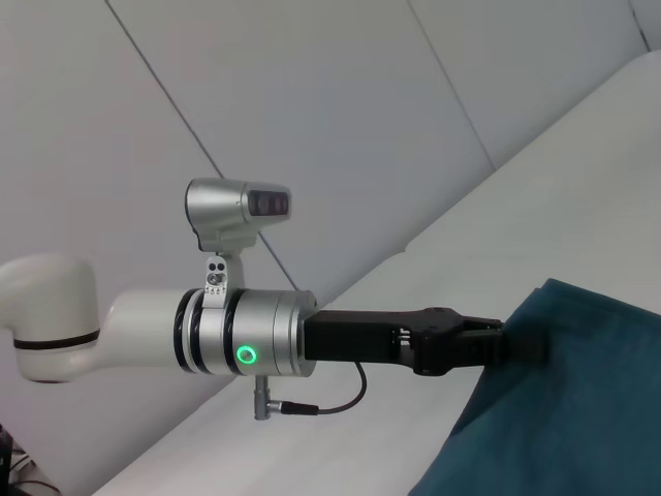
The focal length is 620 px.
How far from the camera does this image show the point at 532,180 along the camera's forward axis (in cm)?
86.0

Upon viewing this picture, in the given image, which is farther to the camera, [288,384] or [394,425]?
[288,384]

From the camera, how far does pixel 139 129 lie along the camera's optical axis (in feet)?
2.622

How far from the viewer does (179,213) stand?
81.8 cm

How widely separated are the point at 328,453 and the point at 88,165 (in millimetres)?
461

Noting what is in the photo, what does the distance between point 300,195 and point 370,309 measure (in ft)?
0.666

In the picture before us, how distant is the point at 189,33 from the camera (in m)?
0.812

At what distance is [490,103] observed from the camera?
1004 mm

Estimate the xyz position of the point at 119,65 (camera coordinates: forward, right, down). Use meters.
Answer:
(0.783, -0.269, -0.231)

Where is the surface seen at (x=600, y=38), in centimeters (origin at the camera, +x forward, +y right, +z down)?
(106.4, 44.5, -35.8)

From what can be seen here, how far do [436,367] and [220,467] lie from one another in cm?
35.7

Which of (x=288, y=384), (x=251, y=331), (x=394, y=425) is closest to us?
(x=251, y=331)

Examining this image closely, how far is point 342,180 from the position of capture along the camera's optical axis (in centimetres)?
91.7

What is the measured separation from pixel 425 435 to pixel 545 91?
73.2cm

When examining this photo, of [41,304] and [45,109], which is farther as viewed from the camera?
[45,109]

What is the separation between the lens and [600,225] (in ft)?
2.087

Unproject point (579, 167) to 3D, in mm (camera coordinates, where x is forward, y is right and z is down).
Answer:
(801, 309, -106)

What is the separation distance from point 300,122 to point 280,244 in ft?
0.571

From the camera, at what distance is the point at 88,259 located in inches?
30.56

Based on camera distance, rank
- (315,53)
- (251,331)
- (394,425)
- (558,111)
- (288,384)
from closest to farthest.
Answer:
(251,331) < (394,425) < (288,384) < (315,53) < (558,111)

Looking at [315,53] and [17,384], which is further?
[315,53]

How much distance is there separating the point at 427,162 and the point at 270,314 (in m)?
0.617

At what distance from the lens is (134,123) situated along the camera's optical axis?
2.614 ft
